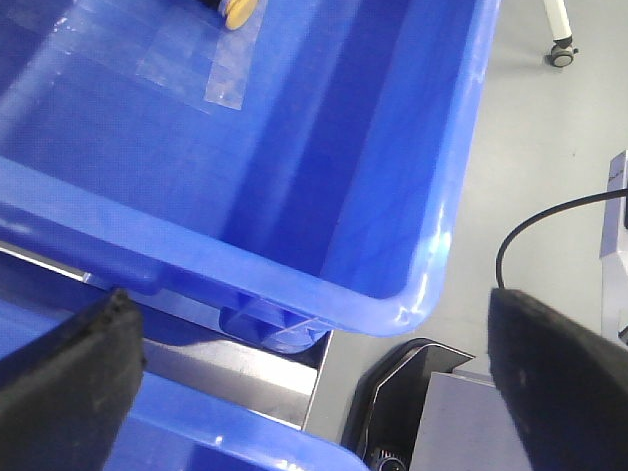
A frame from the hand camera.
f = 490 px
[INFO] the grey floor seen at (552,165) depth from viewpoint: 142.8cm.
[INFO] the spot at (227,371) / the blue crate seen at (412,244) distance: 16.4cm.
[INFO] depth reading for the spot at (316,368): 33.6cm.
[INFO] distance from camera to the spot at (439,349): 111.1cm.
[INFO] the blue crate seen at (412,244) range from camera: 22.1cm.
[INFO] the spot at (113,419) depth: 9.1cm.
